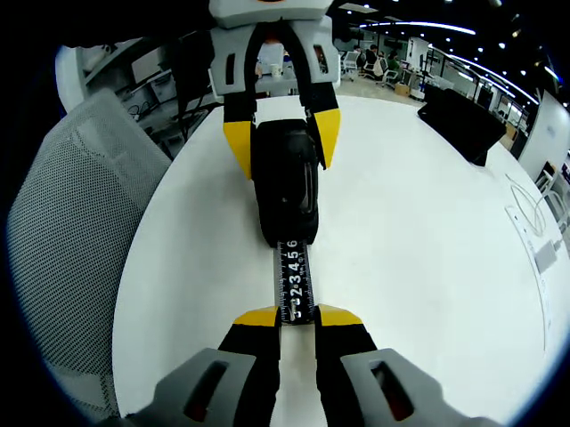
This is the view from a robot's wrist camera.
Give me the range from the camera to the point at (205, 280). 14.0 centimeters
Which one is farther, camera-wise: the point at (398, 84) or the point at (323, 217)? The point at (398, 84)
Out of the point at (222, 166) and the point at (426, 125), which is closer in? The point at (222, 166)
